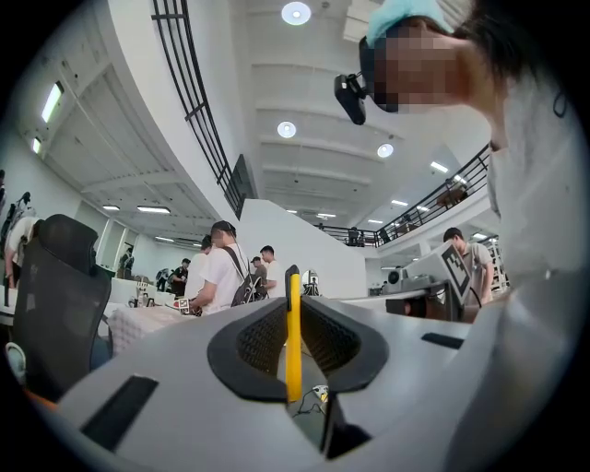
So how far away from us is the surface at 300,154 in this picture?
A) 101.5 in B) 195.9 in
B
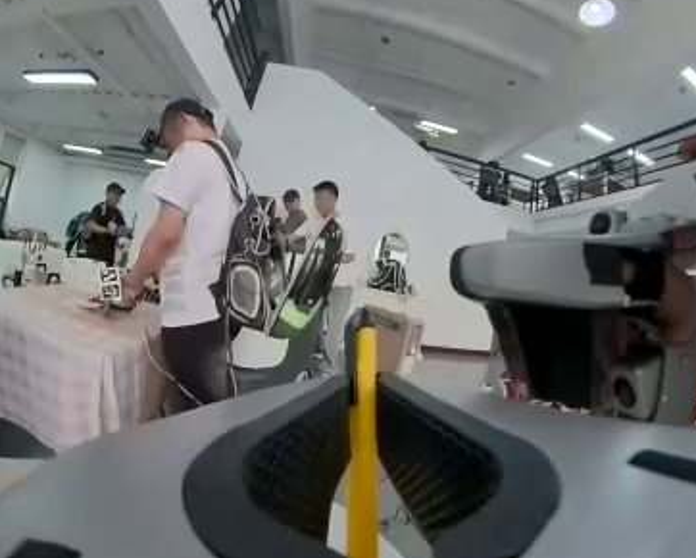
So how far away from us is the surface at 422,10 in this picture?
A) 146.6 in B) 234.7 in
A
